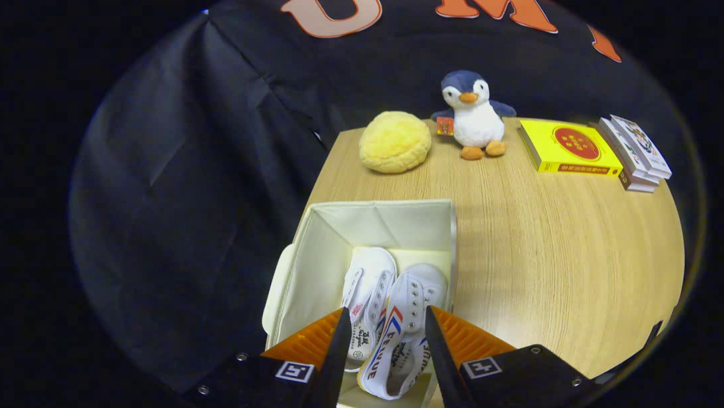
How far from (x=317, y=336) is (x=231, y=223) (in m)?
0.774

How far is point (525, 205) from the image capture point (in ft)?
1.103

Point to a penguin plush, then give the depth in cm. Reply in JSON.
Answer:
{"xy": [474, 115], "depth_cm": 38.3}

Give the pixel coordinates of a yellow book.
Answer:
(569, 148)

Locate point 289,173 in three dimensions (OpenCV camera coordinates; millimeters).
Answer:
(-328, -158, 942)

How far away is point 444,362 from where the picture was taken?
70 mm

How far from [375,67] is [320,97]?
299 mm

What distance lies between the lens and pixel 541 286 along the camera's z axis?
0.793ft

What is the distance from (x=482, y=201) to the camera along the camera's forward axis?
380mm

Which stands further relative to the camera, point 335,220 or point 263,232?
point 263,232

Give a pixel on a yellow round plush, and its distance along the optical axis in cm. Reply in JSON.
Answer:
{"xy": [395, 141], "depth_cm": 43.1}

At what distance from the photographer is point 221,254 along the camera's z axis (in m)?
0.659

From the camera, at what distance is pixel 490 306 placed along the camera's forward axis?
264 millimetres

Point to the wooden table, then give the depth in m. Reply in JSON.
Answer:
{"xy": [550, 260], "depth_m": 0.258}

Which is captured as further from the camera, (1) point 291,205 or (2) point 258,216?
(1) point 291,205

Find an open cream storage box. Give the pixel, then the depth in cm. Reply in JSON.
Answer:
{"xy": [323, 241], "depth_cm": 31.1}

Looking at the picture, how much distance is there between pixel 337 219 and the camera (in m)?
0.307

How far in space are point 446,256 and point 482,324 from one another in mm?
147

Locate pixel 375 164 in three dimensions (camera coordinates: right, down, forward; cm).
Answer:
(2.8, -9.9, 47.0)

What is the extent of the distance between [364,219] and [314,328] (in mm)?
194

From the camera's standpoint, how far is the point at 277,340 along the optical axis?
19.9cm

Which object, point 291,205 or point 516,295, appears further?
point 291,205
